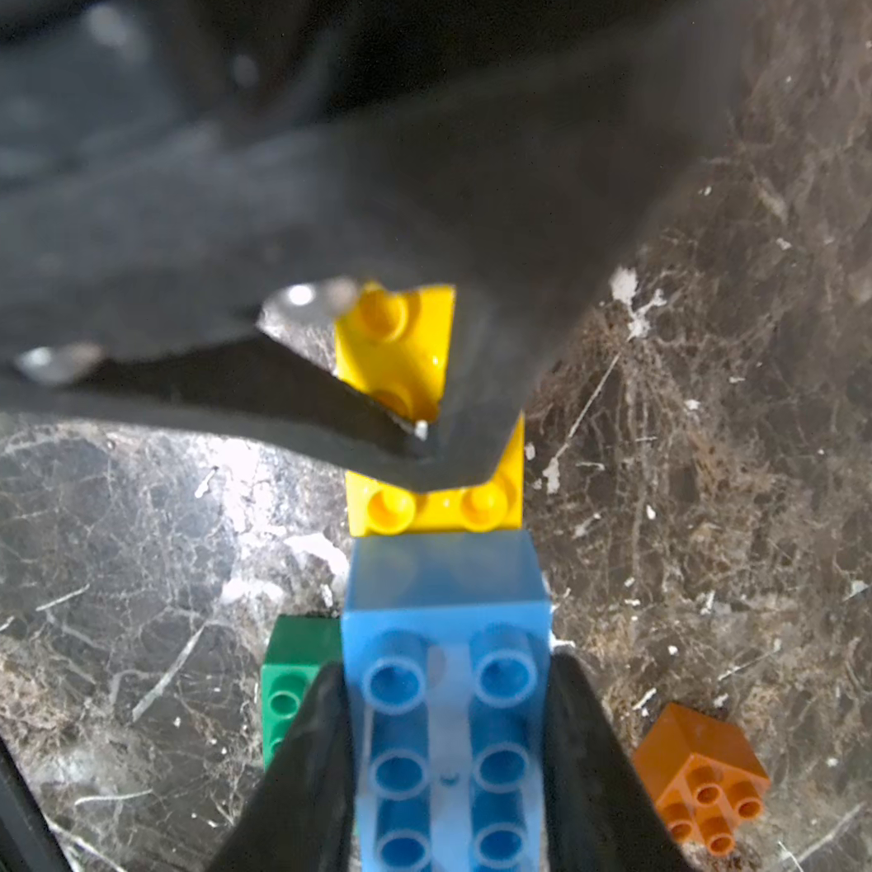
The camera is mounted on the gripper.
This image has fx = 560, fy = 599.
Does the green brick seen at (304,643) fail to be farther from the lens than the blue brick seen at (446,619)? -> no
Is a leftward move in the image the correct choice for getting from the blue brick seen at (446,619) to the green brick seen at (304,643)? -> yes
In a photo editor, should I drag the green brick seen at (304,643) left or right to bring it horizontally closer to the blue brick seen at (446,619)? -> right
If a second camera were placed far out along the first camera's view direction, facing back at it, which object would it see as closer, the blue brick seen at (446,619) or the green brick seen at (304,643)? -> the green brick
